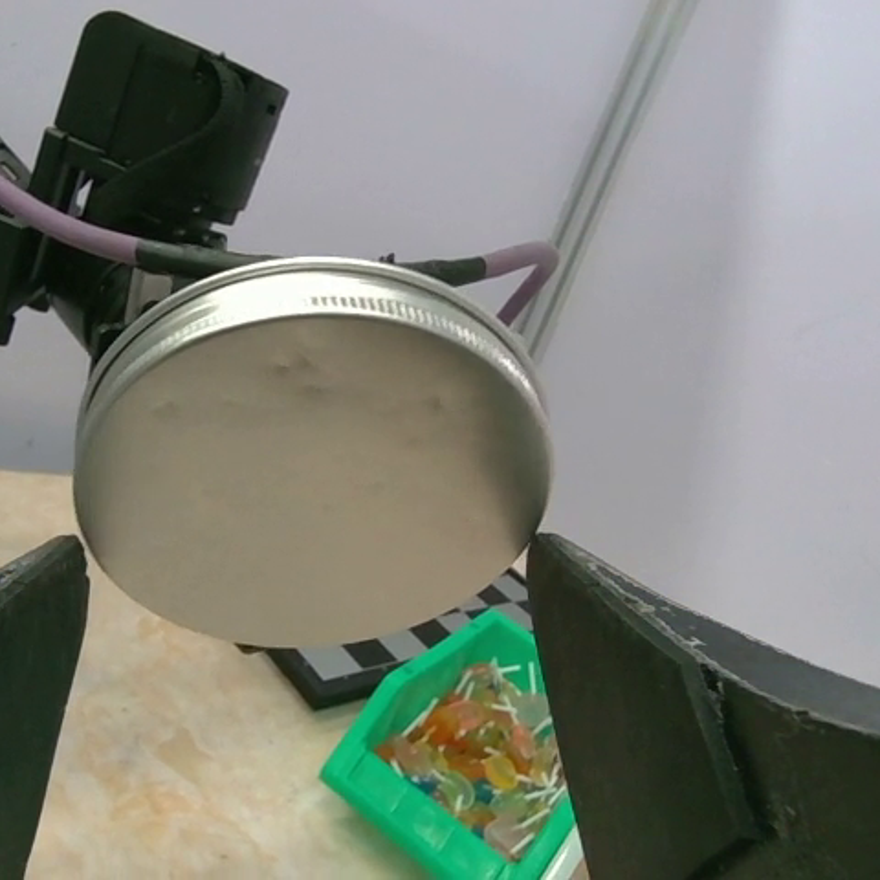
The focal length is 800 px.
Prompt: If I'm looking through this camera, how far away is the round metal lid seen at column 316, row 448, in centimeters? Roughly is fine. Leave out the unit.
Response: 13

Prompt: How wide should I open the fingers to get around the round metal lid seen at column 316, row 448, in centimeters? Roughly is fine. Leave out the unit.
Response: 8

